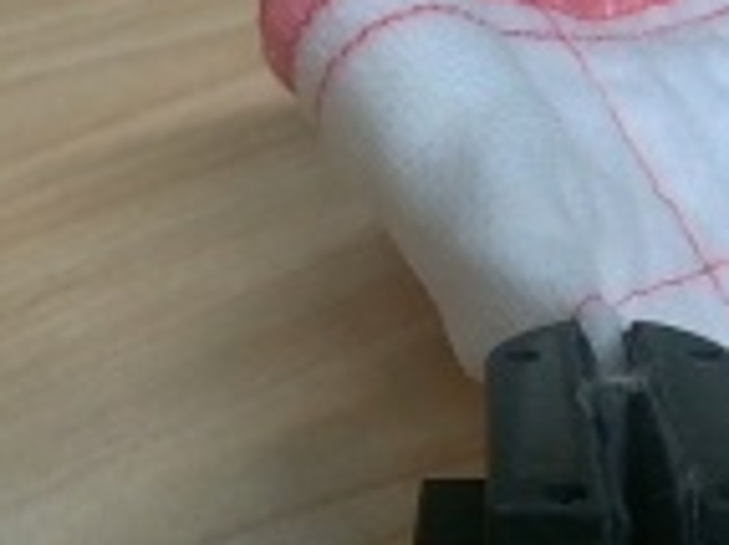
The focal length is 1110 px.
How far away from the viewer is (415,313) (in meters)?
0.151

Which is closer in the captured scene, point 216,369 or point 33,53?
point 216,369

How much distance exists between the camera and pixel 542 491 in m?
0.079

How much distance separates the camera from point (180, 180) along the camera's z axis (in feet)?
0.524

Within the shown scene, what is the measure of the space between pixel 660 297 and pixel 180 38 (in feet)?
0.288

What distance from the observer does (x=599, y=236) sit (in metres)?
0.118

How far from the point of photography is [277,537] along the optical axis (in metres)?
0.132

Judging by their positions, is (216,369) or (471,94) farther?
(216,369)

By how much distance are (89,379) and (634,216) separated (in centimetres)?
7.0

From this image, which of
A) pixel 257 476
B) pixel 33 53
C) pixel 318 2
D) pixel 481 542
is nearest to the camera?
pixel 481 542

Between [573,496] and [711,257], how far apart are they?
0.199ft

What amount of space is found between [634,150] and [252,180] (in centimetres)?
5.4

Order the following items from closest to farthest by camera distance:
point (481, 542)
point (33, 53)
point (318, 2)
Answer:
point (481, 542) → point (318, 2) → point (33, 53)

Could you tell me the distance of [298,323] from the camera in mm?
149

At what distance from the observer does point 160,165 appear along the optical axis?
161 mm

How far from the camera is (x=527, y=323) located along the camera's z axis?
11.0 centimetres

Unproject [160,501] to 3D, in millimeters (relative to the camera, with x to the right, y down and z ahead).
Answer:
(-24, 27, 133)

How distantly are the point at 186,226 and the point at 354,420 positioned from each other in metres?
0.036

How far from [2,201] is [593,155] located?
7.9 centimetres

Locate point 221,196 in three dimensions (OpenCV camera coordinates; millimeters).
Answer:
(-19, -10, 159)

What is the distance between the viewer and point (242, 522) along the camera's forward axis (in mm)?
133

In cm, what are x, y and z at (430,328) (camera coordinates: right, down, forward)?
(0.9, 0.8, 15.0)
